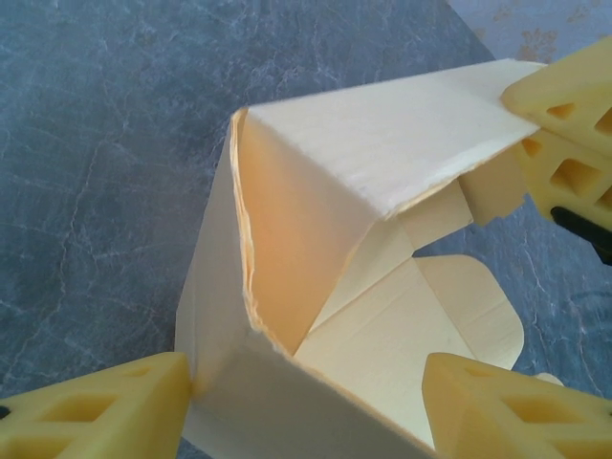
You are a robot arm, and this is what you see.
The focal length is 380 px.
Is the distance from the camera to point <198, 88> greater than the distance to point <111, 307>? Yes.
From where this photo was taken, how far away is point <25, 380>, in m? 0.122 metres.
Which is closer to where the photo was taken from, point <159, 426> or point <49, 171>? Point <159, 426>.
Between point <25, 380> and point <198, 88>, what's the distance, in m? 0.161 metres.
I'd like to know the distance between point <49, 171> and point <111, 307>. I need it in m. 0.061 metres.
need distance point <159, 426> to point <45, 138>
I need it in m. 0.137 metres.
Out of point <45, 138> and point <128, 369>, which one is the farther away? Point <45, 138>.
